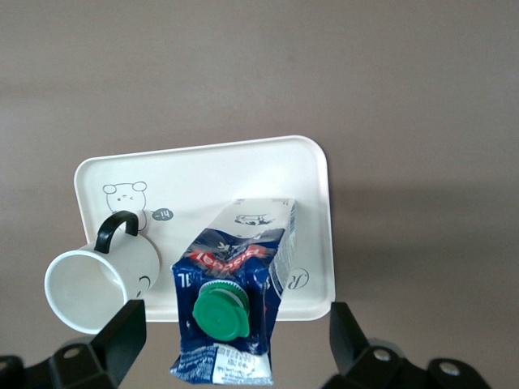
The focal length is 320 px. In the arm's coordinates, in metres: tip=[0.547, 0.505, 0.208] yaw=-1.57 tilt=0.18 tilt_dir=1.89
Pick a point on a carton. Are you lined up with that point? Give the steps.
Carton: pixel (231, 267)
Spot straight below the gripper: (242, 305)
Gap right in the picture: about -0.013 m
Gap up in the picture: about 0.010 m
Picture right, in the arm's axes = (cos(yaw), sin(yaw)) = (cos(-1.57), sin(-1.57)) = (0.001, -1.000)
Picture up, in the arm's axes = (-sin(yaw), cos(yaw)) = (1.000, 0.001)
Move = gap right * picture right + gap up * picture up = -0.013 * (0.001, -1.000) + 0.010 * (1.000, 0.001) = (0.010, 0.013) m
Target = tip + move = (0.547, 0.505) + (0.010, 0.013) = (0.557, 0.518) m
Length of the move = sqrt(0.010^2 + 0.013^2) = 0.016 m
Lined up (within 0.02 m)? 0.016 < 0.02, so yes
